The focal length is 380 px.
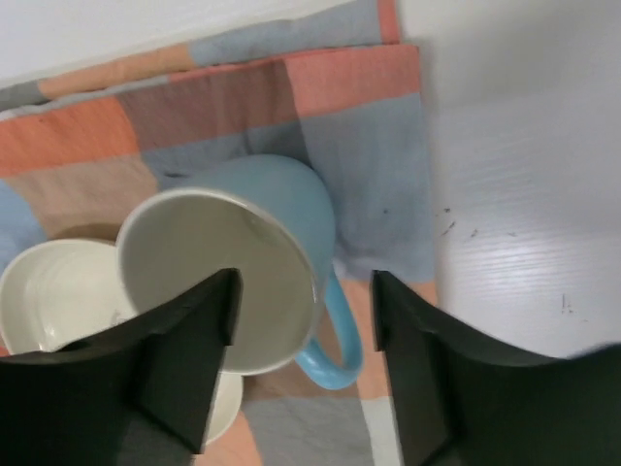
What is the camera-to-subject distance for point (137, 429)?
71 millimetres

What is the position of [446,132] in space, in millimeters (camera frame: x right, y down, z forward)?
(68, -52, 203)

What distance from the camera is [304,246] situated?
0.138 m

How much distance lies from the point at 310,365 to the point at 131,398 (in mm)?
101

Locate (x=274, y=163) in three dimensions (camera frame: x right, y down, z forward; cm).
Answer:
(-2.2, -3.2, 18.2)

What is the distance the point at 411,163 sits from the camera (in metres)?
0.200

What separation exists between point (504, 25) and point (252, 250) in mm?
173

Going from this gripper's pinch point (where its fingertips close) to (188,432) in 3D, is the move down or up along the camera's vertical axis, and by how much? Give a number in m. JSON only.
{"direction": "down", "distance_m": 0.032}

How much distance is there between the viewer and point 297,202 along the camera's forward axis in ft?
0.518

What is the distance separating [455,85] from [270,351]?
157 mm

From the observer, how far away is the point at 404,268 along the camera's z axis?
8.73 inches

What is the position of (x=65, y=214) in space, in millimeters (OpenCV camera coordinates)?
(-174, -11, 258)

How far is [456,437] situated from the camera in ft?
0.208

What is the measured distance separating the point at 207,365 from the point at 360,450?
245 mm

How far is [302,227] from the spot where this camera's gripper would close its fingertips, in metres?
0.020

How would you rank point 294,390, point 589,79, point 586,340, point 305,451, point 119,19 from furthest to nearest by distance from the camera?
point 305,451, point 294,390, point 586,340, point 119,19, point 589,79

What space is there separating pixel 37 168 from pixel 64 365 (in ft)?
0.814

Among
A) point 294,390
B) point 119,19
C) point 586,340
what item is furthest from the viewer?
point 294,390

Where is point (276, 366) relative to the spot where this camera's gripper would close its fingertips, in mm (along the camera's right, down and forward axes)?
(-12, 36, 4)

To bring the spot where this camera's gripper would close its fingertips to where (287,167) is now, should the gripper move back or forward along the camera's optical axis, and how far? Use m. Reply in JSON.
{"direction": "forward", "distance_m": 0.034}

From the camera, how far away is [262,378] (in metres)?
0.292

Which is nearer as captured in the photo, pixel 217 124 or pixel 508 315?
pixel 217 124

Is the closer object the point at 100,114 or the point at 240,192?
the point at 240,192

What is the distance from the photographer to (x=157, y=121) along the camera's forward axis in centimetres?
22.1

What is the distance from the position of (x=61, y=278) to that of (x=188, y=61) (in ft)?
0.630

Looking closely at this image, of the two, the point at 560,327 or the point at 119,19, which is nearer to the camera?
the point at 119,19

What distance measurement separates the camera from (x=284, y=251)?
22.7cm
